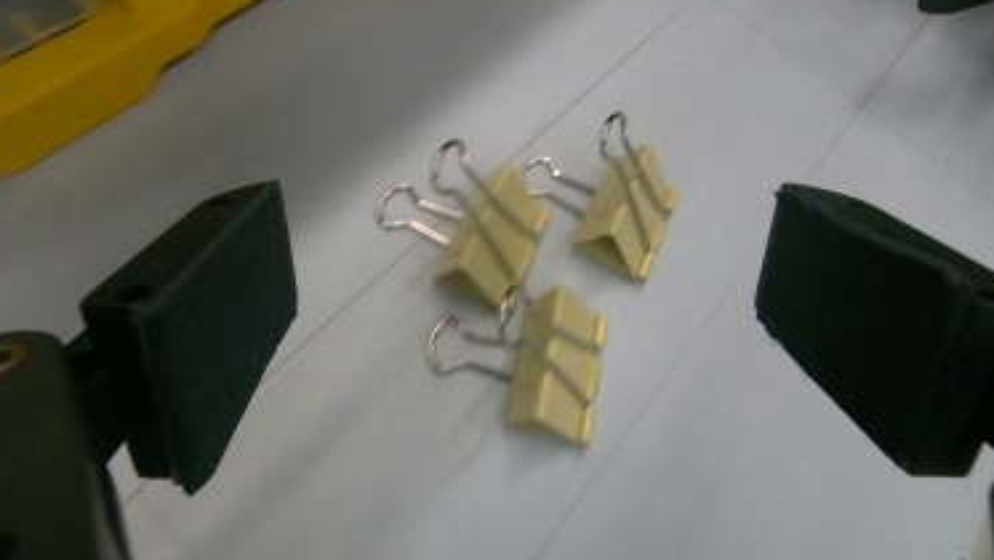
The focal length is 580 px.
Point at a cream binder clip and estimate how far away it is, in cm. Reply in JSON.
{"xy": [622, 230], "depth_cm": 19.1}
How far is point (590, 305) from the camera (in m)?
0.198
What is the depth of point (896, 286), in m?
0.072
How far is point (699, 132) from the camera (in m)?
0.240
